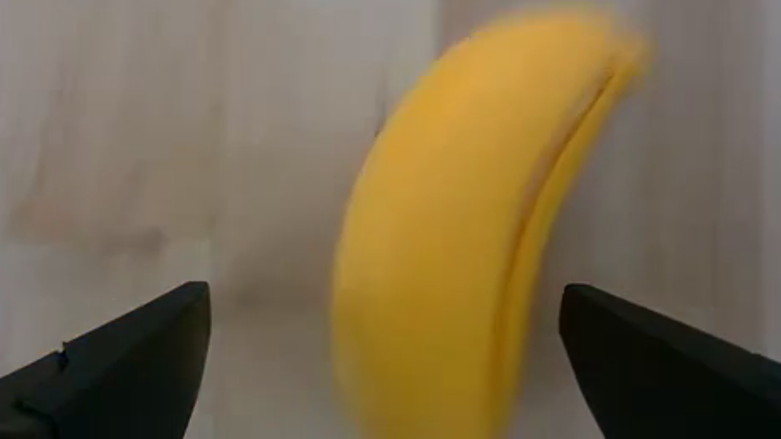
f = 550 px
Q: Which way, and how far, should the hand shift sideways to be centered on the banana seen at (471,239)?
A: right by 0.016 m
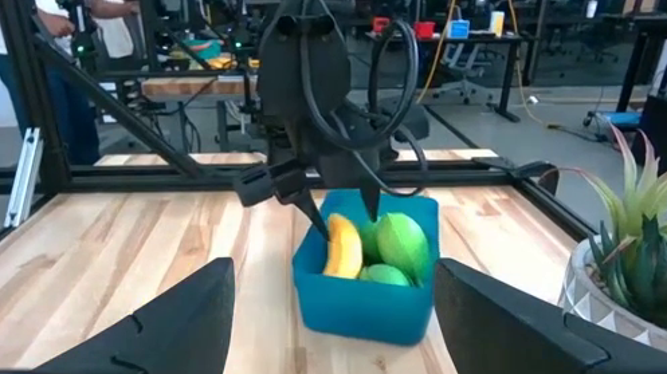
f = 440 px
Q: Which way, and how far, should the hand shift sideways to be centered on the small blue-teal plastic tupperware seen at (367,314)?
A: right by 0.040 m
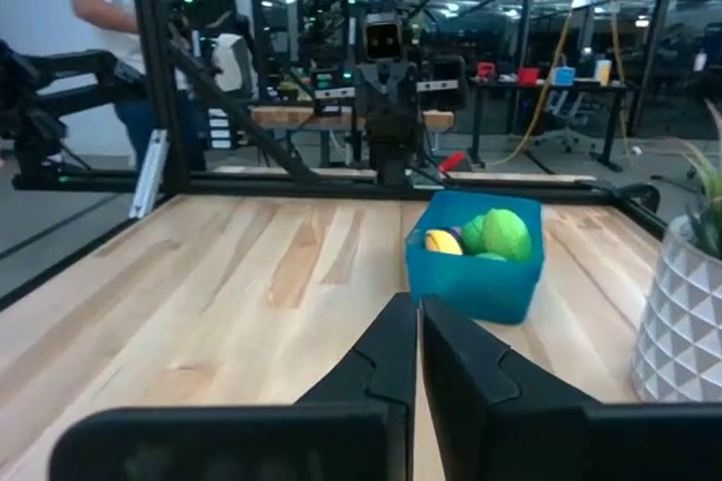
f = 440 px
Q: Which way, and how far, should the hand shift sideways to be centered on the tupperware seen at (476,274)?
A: right by 0.066 m
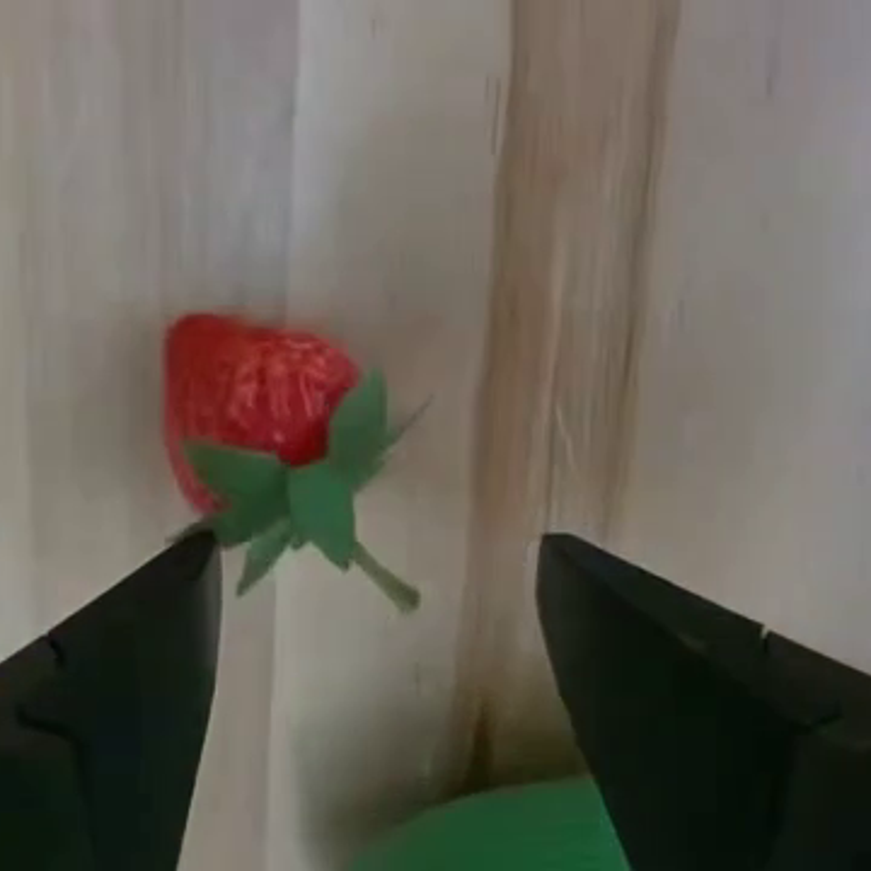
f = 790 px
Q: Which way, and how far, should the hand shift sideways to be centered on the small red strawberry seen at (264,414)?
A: left by 0.019 m
